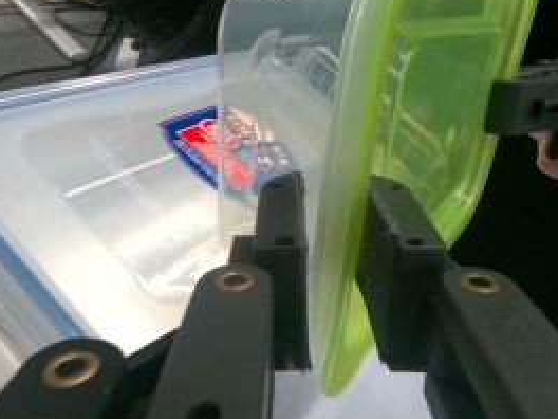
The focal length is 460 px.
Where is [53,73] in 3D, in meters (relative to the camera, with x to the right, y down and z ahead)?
(-0.773, -0.468, 1.627)

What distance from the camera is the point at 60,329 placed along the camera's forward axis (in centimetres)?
12.3

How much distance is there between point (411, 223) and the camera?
8.8cm

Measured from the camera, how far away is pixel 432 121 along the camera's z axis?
185 mm

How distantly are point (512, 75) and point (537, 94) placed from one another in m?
0.013

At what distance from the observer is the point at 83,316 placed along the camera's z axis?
12.7 centimetres

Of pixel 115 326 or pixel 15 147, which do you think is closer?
pixel 115 326

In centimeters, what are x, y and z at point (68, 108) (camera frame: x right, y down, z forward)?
(-7.7, -3.7, 17.4)

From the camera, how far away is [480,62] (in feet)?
0.598

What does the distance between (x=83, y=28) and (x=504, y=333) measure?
82.66 inches

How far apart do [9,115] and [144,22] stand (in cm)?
183.8

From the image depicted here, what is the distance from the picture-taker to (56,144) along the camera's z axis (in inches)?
6.31

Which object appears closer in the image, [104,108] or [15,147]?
[15,147]

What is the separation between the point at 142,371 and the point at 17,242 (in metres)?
0.085

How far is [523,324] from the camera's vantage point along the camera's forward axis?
64 millimetres

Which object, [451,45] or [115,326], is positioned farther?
[451,45]

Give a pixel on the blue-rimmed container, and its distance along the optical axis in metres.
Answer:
(43, 225), 0.140 metres

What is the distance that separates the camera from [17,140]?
15.5 centimetres
